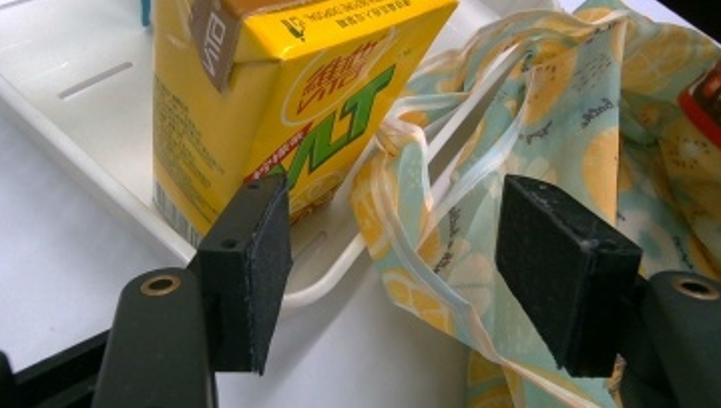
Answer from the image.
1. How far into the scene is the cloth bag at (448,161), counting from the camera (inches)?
7.6 in.
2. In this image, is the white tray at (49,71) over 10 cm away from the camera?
Yes.
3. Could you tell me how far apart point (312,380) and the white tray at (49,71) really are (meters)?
0.170 m.
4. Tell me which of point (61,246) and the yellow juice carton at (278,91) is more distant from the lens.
Point (61,246).
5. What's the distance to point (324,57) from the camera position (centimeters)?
9.0 cm.
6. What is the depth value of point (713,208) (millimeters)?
276 mm.
